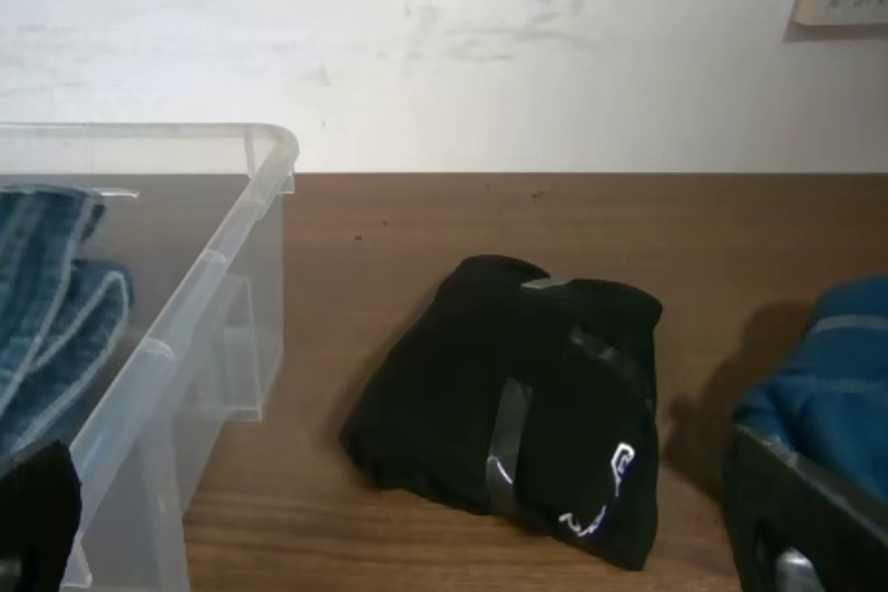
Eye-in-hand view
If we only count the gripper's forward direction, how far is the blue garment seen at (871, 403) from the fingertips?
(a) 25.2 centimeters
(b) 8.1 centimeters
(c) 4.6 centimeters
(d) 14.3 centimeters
(d) 14.3 centimeters
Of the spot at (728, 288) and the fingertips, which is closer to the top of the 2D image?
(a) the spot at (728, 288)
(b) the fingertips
(a) the spot at (728, 288)
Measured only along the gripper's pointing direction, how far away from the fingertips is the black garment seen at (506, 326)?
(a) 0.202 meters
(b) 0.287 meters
(a) 0.202 meters
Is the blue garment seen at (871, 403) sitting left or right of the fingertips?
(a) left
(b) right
(b) right
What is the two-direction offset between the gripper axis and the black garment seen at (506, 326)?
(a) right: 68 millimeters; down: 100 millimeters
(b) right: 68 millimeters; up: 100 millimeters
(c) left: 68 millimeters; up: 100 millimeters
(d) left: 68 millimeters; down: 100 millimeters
(a) right: 68 millimeters; down: 100 millimeters
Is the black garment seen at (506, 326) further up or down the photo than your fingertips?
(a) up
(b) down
(a) up
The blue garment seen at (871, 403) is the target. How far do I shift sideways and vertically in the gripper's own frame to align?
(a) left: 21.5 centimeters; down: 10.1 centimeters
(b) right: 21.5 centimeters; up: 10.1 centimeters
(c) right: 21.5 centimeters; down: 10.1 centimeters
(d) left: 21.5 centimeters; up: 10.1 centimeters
(c) right: 21.5 centimeters; down: 10.1 centimeters
